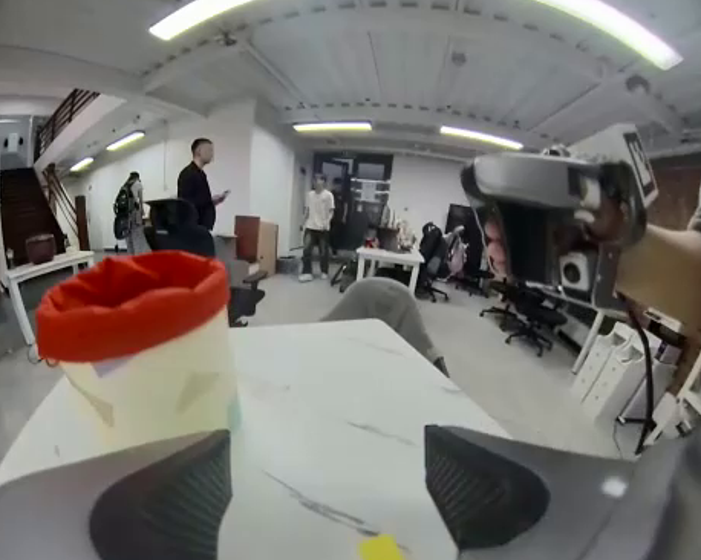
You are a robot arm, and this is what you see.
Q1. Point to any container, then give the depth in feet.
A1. 140,345, 0.4 ft

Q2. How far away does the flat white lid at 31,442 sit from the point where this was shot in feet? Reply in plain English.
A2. The camera can't see the flat white lid from here.

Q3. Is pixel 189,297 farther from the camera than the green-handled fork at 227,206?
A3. I don't see any green-handled fork in this image.

